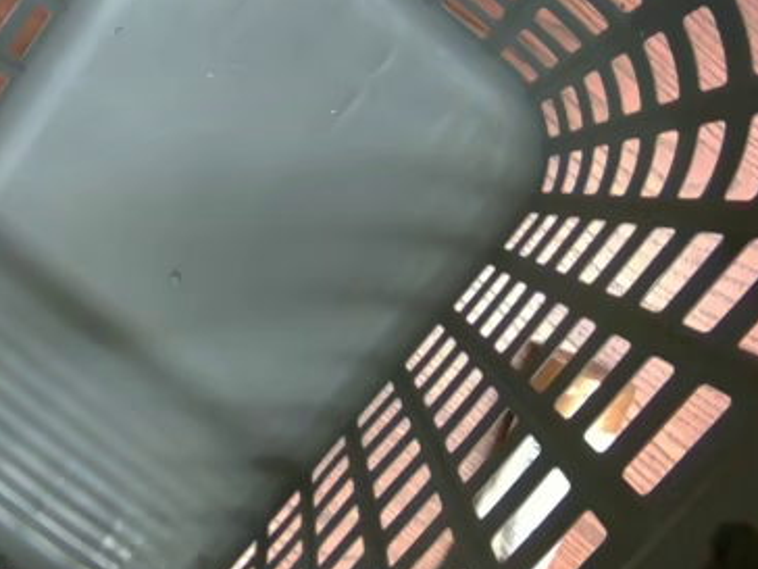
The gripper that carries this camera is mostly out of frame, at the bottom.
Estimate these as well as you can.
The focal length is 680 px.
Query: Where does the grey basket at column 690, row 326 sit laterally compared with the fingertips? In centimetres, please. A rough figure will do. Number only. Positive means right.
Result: 9
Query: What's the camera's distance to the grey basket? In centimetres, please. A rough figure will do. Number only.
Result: 16
